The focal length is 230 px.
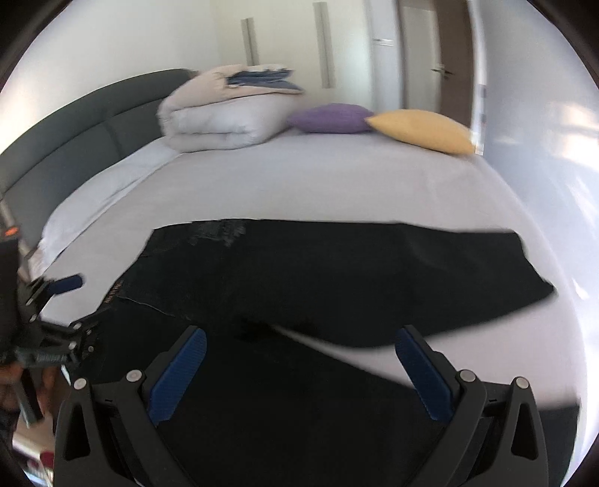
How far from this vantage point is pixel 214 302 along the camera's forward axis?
267 mm

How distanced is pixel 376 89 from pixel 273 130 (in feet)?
7.023

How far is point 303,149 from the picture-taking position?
0.720 metres

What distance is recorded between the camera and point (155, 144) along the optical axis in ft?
3.316

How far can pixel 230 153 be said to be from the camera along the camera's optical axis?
809 millimetres

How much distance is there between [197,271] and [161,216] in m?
0.314

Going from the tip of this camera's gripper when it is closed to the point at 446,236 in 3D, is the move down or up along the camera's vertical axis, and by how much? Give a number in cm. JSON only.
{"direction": "up", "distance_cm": 7.2}

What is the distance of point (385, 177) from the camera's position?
50.1 cm

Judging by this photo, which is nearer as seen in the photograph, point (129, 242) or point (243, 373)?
point (243, 373)

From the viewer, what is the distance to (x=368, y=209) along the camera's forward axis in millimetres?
407

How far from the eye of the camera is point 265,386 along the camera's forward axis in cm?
18.9

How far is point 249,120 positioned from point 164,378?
94.5 cm

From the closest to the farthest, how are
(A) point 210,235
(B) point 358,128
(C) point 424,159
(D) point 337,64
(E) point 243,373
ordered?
(E) point 243,373 < (A) point 210,235 < (C) point 424,159 < (B) point 358,128 < (D) point 337,64

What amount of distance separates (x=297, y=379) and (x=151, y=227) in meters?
0.495

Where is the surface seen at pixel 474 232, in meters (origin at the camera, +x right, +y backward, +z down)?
(0.300, -0.312, -0.047)

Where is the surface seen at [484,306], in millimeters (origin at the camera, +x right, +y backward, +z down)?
(226, -212, 58)

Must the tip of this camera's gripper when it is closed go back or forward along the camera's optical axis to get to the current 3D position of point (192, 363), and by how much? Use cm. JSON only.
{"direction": "back", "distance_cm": 3.8}

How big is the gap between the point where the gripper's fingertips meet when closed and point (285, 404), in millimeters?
103

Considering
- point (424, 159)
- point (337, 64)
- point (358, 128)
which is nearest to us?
point (424, 159)

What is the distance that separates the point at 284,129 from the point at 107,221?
878 millimetres

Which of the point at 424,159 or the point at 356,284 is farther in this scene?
the point at 424,159

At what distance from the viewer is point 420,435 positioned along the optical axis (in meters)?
0.132

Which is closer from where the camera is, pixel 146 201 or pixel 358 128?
pixel 146 201

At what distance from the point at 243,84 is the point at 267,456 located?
45.29 inches

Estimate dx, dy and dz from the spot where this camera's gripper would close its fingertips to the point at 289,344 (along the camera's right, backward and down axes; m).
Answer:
(-0.012, -0.090, 0.049)

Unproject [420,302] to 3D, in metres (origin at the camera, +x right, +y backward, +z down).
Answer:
(0.138, -0.236, 0.050)

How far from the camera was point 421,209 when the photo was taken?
0.391 metres
